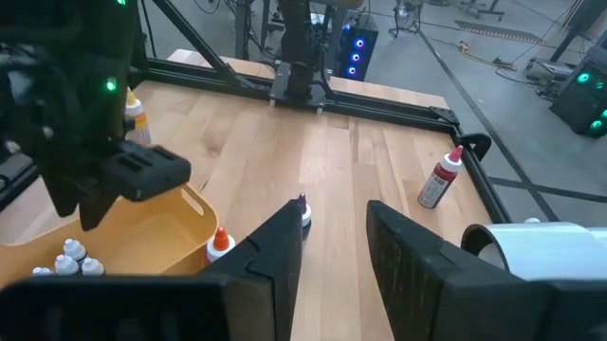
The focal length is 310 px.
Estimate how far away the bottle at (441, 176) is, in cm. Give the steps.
Actual size: about 11.4 cm
Opposite edges: (423, 205), (461, 147)
Apparent size = sqrt((461 - 423)^2 + (205 - 147)^2) = 69 px
Distance from the camera = focal length * actual size / apparent size = 310 * 11.4 / 69 = 51.2 cm
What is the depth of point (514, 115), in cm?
287.5
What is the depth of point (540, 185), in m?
2.097
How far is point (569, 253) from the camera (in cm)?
29.2
